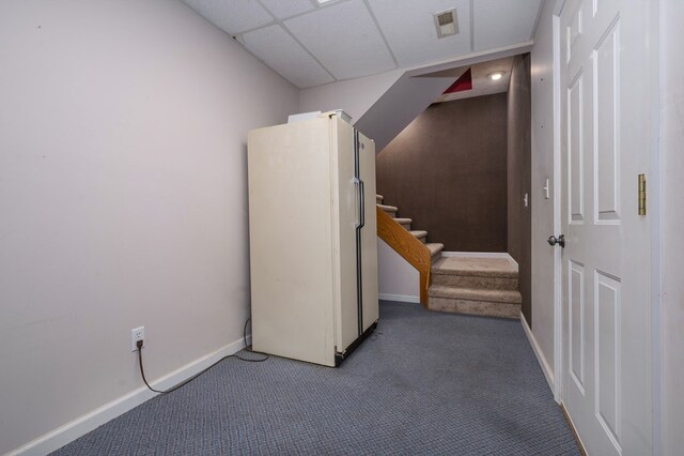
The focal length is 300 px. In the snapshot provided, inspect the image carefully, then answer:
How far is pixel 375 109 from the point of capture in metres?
2.99

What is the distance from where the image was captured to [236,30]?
2.16 metres

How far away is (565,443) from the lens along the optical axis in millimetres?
1289

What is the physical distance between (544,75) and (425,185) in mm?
2692

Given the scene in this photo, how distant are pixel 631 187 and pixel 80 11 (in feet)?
7.56

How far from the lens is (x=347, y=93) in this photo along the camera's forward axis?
2982 mm

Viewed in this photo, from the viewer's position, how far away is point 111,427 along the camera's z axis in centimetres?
144

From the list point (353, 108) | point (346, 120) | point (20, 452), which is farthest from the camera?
point (353, 108)

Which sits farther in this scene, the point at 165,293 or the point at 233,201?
the point at 233,201

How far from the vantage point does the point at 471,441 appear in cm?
132

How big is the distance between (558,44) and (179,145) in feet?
7.14

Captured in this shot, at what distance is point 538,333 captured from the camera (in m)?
2.07

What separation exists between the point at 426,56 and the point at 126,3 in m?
2.11

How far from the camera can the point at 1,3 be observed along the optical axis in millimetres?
1172

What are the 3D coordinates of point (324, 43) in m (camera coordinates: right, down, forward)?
(-0.14, -1.43, 2.33)

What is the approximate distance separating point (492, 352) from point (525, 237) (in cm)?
95

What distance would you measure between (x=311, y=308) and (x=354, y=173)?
1016mm

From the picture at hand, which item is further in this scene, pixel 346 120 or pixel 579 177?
pixel 346 120

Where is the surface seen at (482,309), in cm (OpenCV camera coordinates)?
(138, 80, 296)

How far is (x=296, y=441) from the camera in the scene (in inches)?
52.6

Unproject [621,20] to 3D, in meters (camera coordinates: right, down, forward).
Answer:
(0.84, -0.62, 0.91)

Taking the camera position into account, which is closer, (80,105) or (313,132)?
(80,105)

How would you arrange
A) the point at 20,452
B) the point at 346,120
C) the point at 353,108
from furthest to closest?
the point at 353,108 → the point at 346,120 → the point at 20,452
